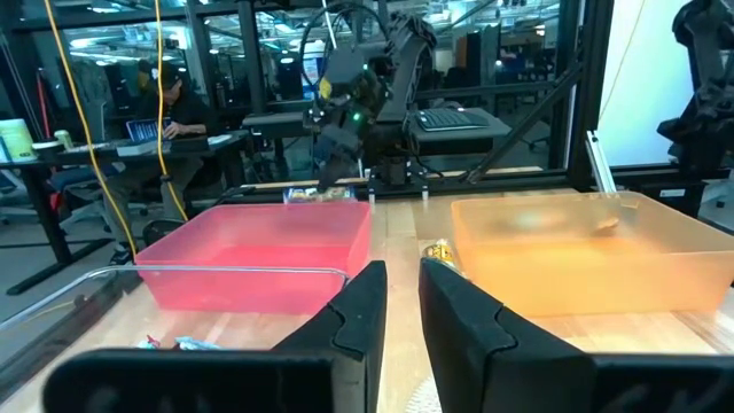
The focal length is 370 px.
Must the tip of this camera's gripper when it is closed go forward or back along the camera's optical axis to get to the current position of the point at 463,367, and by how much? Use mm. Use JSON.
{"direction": "back", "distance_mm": 41}

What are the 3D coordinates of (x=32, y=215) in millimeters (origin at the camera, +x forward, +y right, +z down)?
(2342, -2153, 33)

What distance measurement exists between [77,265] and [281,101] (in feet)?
5.274

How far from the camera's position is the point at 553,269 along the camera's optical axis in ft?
1.164

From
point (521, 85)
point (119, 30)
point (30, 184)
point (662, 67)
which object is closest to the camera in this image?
point (662, 67)

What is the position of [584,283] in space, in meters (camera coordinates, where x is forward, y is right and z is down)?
(0.360, 0.209, 0.072)

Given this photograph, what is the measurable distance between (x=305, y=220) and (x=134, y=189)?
162.9 centimetres

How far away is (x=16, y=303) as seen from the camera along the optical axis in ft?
5.238

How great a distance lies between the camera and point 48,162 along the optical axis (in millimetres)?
1385

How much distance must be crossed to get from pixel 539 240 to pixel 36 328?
2.004 ft

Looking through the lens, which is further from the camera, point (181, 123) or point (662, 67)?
point (181, 123)

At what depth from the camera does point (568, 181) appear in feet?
2.462

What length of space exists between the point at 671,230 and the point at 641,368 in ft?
1.685

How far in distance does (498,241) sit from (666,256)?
21.0 cm

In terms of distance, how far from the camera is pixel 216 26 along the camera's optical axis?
93.46 inches

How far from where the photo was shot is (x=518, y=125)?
2.411 feet

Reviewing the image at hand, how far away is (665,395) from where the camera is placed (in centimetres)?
3.5

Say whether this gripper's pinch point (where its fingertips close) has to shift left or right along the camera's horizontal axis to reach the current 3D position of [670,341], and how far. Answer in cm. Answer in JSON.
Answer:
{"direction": "right", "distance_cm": 26.2}

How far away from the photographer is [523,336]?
0.062m

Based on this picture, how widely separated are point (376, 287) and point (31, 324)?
472 millimetres

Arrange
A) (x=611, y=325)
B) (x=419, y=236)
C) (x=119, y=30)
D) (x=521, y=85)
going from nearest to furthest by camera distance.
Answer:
(x=611, y=325)
(x=419, y=236)
(x=119, y=30)
(x=521, y=85)

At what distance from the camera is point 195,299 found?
0.426m

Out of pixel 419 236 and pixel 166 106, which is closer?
pixel 419 236

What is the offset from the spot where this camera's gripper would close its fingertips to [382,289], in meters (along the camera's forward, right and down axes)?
(-0.026, -0.007, -0.001)

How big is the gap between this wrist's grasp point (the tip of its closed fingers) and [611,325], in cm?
34.9

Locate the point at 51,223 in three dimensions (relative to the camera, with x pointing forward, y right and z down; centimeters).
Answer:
(177.5, -154.4, 6.4)

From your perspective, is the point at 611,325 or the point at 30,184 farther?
the point at 30,184
